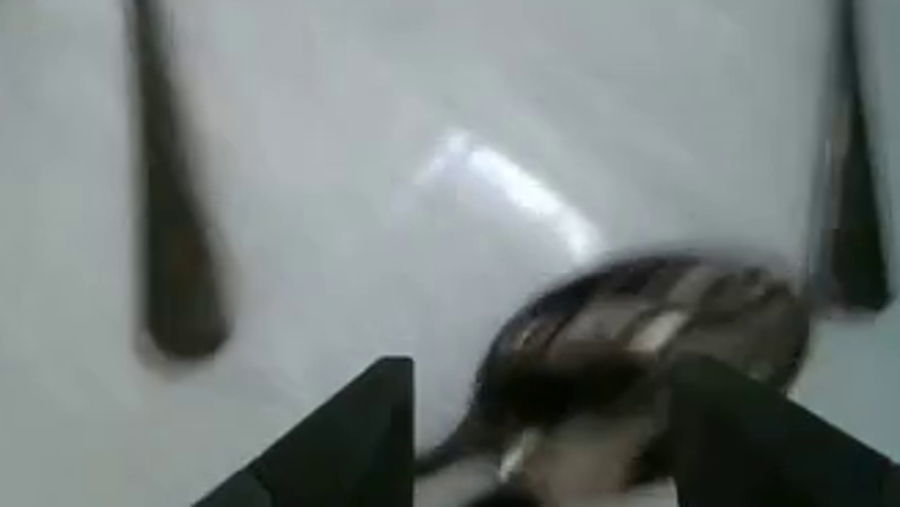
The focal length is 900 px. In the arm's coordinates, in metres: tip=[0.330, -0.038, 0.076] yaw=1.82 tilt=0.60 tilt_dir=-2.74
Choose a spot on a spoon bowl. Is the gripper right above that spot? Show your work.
Spoon bowl: at (642, 337)
Spot straight below the gripper: (537, 416)
Gap right in the image: about 0.019 m
Gap up in the image: about 0.014 m
Image right, in the arm's axes = (cos(yaw), sin(yaw)) = (cos(1.82), sin(1.82)) = (-0.247, 0.969)
Image up, in the arm's axes = (-sin(yaw), cos(yaw)) = (-0.969, -0.247)
Move = gap right * image right + gap up * image up = 0.019 * (-0.247, 0.969) + 0.014 * (-0.969, -0.247) = (-0.018, 0.015) m
Target = tip + move = (0.330, -0.038) + (-0.018, 0.015) = (0.312, -0.023) m
Length of the move = sqrt((-0.018)^2 + 0.015^2) = 0.023 m
Lined up (within 0.02 m)? 0.023 >= 0.02, so no
